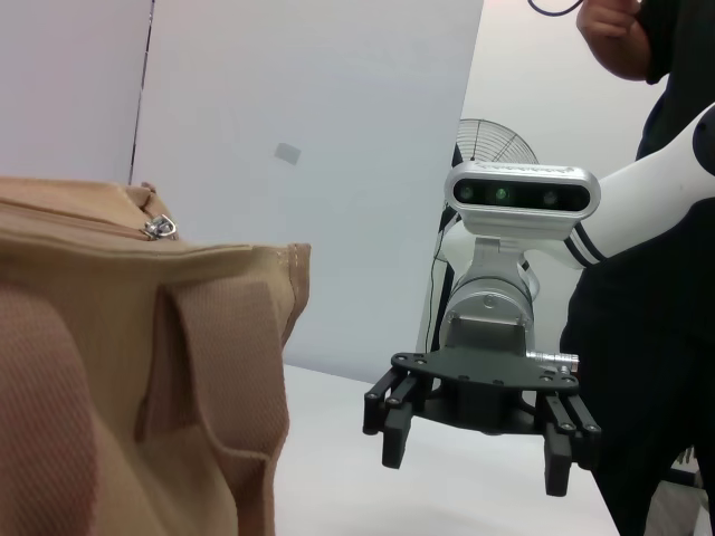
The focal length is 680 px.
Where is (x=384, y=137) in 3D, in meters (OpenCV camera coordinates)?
(0.047, -0.181, 0.923)

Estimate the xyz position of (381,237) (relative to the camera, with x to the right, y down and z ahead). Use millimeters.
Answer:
(44, -47, 941)

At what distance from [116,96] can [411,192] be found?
0.410 meters

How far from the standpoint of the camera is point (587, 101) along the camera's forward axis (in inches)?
85.21

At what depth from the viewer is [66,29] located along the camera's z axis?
764 millimetres

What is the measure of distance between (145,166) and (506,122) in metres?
1.508

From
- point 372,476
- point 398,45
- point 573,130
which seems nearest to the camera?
point 372,476

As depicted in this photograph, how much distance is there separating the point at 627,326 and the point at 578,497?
42.6cm

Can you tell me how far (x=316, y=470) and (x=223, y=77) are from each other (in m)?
0.561

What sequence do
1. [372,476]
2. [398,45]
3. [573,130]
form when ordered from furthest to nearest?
[573,130] > [398,45] > [372,476]

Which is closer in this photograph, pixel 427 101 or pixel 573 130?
pixel 427 101

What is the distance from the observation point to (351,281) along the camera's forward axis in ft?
3.131

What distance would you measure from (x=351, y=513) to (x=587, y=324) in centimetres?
64.9

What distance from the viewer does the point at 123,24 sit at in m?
0.877

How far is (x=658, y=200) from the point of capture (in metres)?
0.611

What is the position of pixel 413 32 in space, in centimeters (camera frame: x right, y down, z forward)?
(8.4, -31.3, 89.9)

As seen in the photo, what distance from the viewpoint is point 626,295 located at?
103.8 centimetres

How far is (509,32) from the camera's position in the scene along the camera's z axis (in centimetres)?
216.9

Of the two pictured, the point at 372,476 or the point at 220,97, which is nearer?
the point at 372,476

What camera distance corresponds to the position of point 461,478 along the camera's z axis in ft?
2.253

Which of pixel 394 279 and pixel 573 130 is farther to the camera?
pixel 573 130

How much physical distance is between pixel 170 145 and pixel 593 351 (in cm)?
71.6

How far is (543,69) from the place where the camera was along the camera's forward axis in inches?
85.40
